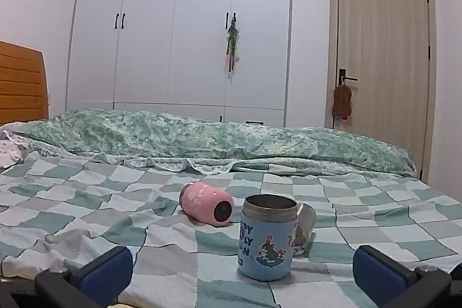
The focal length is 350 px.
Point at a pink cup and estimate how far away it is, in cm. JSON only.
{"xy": [208, 204], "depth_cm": 68.9}
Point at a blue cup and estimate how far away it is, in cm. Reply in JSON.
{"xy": [269, 216], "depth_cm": 45.5}
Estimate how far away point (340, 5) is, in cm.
231.8
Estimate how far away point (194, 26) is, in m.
2.349
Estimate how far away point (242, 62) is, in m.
2.386
